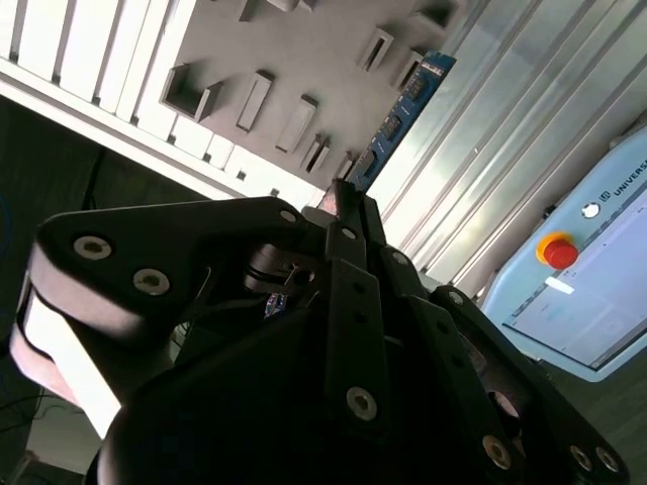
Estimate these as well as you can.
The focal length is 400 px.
How long is it, the ram?
approx. 6.5 cm
